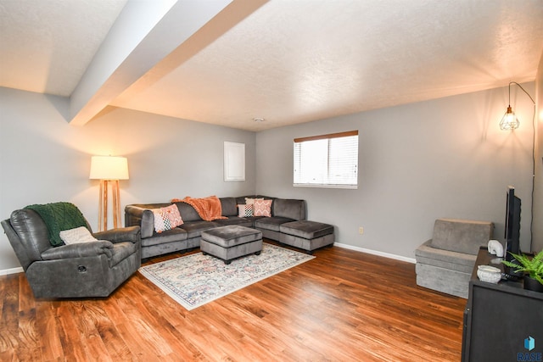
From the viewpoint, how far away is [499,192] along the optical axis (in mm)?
3078

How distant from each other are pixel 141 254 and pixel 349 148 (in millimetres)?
3839

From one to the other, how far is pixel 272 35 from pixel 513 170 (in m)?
3.27

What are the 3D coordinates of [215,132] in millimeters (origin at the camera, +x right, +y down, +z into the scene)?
(-1253, -1074, 5453)

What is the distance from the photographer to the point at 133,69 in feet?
6.03

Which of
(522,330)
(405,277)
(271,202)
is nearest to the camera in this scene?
(522,330)

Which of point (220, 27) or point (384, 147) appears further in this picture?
point (384, 147)

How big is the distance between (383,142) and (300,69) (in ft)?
7.23

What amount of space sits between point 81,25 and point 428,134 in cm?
415

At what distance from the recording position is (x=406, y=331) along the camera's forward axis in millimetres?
2100

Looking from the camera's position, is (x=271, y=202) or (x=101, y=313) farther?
(x=271, y=202)

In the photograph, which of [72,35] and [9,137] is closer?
[72,35]

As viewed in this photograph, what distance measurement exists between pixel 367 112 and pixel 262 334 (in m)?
3.73

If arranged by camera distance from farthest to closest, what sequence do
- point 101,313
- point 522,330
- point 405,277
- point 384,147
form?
point 384,147 > point 405,277 > point 101,313 > point 522,330

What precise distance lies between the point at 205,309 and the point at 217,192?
3.36 metres

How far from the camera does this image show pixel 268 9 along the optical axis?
1623 mm

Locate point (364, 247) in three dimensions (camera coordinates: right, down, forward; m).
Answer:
(1.62, 1.17, 4.28)

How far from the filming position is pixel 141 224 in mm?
3686

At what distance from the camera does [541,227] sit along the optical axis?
2.16 meters

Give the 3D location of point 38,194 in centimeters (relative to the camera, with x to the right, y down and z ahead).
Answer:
(-326, 19, 343)

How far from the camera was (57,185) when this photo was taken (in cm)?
357

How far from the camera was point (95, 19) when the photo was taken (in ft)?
5.90

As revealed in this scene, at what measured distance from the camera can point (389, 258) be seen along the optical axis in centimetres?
394
